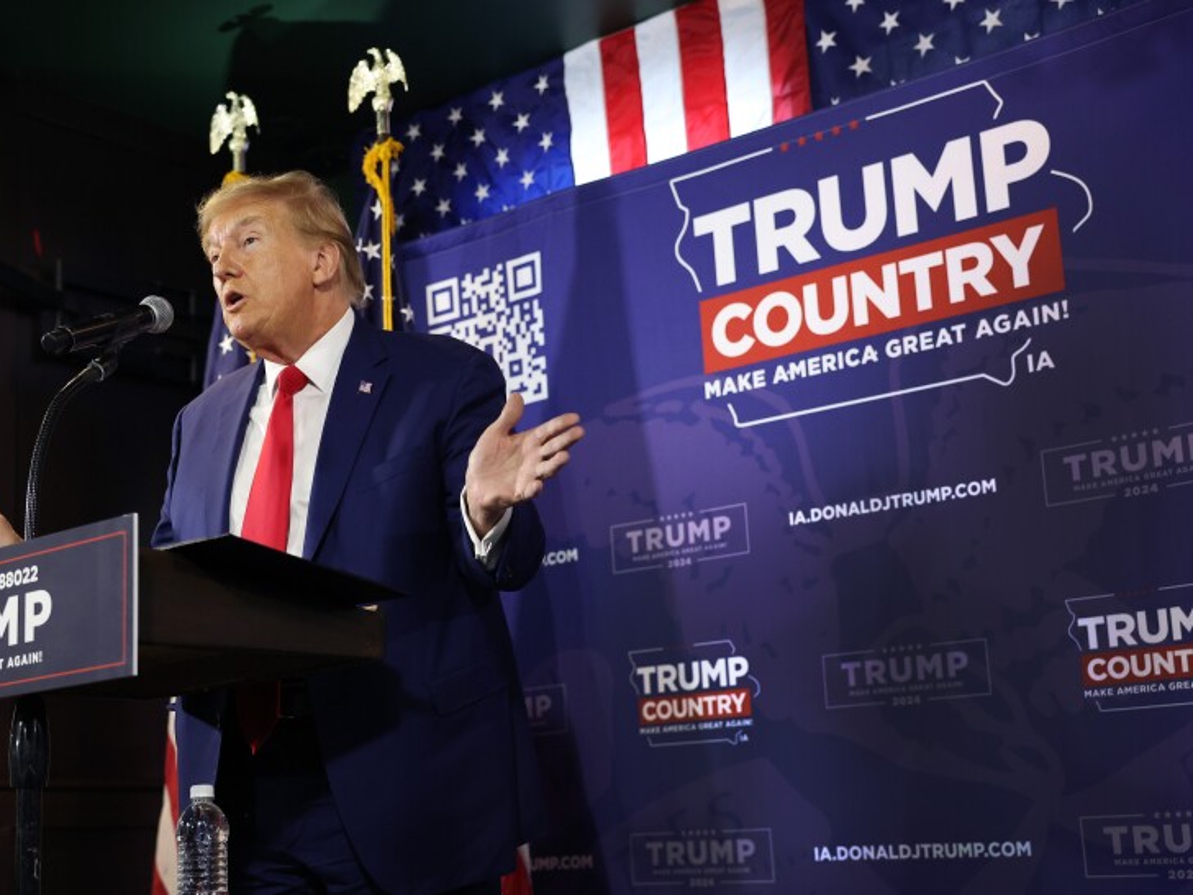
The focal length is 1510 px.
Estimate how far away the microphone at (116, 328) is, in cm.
216.8
